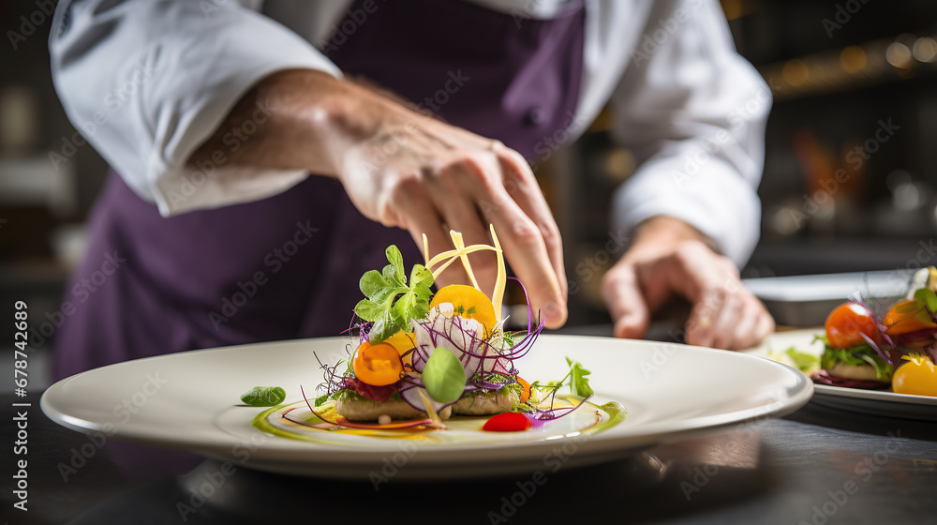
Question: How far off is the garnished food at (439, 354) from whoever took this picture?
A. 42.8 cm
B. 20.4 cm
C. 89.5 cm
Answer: A

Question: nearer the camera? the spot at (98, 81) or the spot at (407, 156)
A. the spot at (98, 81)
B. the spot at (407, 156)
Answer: B

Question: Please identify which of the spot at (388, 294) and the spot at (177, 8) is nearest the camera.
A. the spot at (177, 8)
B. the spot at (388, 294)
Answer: B

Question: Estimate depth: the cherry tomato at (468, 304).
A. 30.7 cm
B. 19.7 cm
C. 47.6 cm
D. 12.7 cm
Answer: C

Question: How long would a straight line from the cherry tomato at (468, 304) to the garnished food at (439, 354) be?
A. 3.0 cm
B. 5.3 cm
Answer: B

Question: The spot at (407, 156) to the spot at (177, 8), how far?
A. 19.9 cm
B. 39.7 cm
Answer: A

